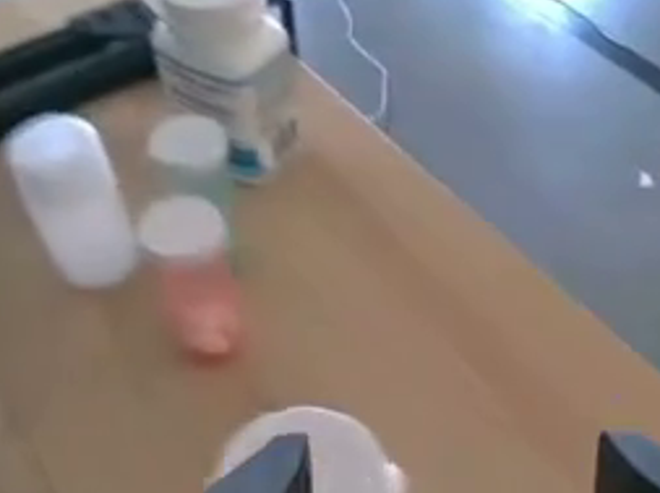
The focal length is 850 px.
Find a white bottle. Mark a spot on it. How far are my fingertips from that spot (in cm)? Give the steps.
Where the fingertips would meet: pixel (470, 465), depth ~ 10.9 cm
White bottle: pixel (53, 147), depth ~ 29.2 cm
Ahead = object depth - fingertip depth = 29.2 - 10.9 = 18.3 cm
Right of the fingertips ~ -12.7 cm
Down from the fingertips ~ -7.9 cm
Distance = sqrt(ahead**2 + right**2 + down**2) = sqrt(18.3**2 + (-12.7)**2 + (-7.9)**2) = 23.6 cm
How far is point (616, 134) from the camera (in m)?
1.940
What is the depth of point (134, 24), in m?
0.667
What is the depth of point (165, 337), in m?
0.323
